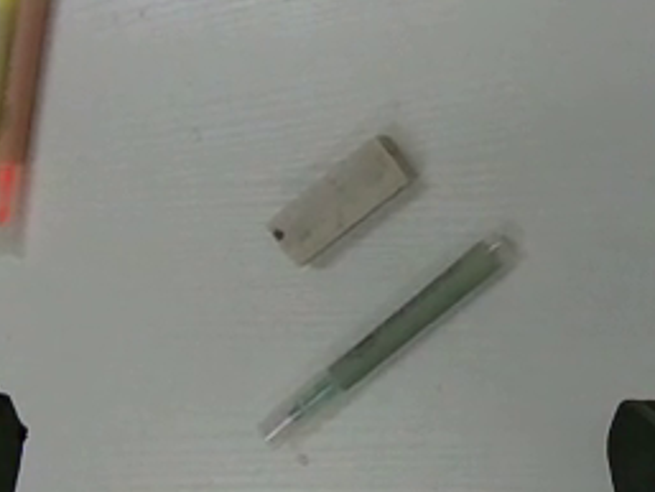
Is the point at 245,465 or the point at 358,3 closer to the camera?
the point at 358,3

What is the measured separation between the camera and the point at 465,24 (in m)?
0.343

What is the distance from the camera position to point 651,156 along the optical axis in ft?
1.077

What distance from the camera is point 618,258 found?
1.102ft

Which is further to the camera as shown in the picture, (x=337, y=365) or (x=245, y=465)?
(x=245, y=465)

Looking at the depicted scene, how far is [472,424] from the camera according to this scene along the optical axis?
0.361 meters

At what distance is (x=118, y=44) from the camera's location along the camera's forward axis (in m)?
0.390

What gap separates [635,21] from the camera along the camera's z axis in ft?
1.065

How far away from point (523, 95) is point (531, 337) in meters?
0.083

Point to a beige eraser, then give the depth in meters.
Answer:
(342, 200), 0.357 meters

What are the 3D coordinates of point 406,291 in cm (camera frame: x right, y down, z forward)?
(2.8, 1.7, 36.3)

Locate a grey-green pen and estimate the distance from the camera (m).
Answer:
(393, 340), 0.360 m

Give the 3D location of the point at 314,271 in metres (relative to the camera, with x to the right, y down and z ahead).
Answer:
(-0.005, 0.010, 0.374)

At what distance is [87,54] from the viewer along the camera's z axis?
395mm

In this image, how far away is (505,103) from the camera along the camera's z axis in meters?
0.342

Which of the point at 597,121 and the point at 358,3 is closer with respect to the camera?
the point at 597,121

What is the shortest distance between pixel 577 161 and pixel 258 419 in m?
0.155

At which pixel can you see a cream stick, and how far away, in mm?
(14, 93), 402 mm

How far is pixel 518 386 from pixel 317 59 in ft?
0.446

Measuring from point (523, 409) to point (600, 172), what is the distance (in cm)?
8.7
